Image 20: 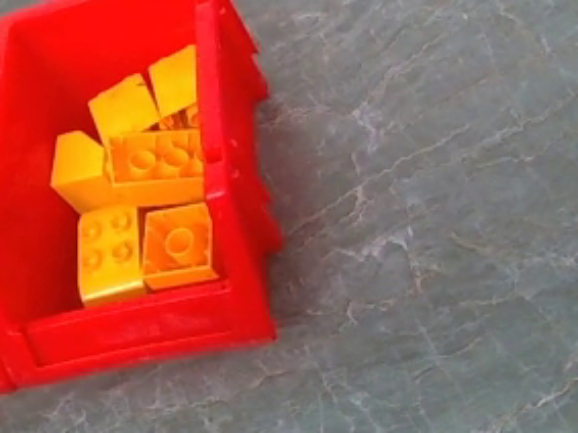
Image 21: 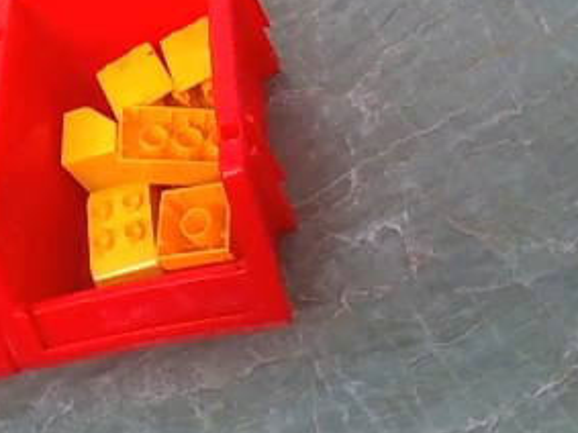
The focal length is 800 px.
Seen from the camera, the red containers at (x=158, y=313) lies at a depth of 31.8 centimeters.
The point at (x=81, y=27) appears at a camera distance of 39.1 centimeters.
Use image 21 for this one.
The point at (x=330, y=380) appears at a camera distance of 32.5 centimeters.
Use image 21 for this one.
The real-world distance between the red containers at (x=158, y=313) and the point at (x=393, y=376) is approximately 9.5 centimeters.
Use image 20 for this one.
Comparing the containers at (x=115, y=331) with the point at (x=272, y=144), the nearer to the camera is the containers at (x=115, y=331).
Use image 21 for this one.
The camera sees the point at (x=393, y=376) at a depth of 31.8 centimeters.
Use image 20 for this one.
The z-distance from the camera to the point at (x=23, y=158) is 37.1 centimeters.
